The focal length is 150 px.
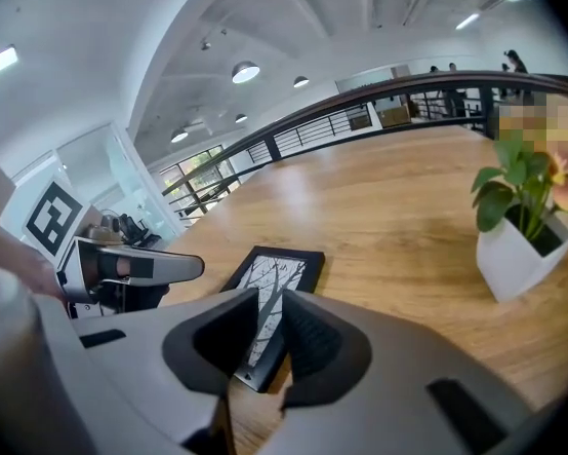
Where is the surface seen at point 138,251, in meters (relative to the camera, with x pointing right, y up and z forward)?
(-0.132, -0.025, 0.108)

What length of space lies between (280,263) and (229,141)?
6430 mm

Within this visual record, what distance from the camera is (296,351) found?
0.296 ft

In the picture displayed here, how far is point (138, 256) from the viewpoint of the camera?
10.6cm

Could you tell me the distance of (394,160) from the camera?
13.02 inches

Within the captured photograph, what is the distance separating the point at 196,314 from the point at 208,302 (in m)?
0.01

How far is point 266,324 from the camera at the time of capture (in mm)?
141

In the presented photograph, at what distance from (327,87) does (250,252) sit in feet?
20.59

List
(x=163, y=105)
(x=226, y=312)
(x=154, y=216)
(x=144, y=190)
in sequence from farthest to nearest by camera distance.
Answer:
(x=163, y=105) → (x=154, y=216) → (x=144, y=190) → (x=226, y=312)

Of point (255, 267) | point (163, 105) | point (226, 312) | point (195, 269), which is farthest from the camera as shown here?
point (163, 105)

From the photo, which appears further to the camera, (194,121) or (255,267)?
(194,121)

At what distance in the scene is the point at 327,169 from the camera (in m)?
0.44

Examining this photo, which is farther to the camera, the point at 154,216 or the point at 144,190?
the point at 154,216

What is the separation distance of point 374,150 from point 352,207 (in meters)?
0.33

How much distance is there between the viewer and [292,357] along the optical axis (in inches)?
3.71

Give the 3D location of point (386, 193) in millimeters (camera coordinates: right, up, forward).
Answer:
(180, 56, 245)

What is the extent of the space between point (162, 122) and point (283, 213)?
200.63 inches

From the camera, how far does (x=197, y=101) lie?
3236mm

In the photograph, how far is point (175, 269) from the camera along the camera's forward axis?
133 millimetres

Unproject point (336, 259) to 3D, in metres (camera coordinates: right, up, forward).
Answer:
(0.064, -0.039, 0.185)

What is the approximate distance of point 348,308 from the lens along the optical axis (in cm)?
8.0

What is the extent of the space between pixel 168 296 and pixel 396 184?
47.1 cm
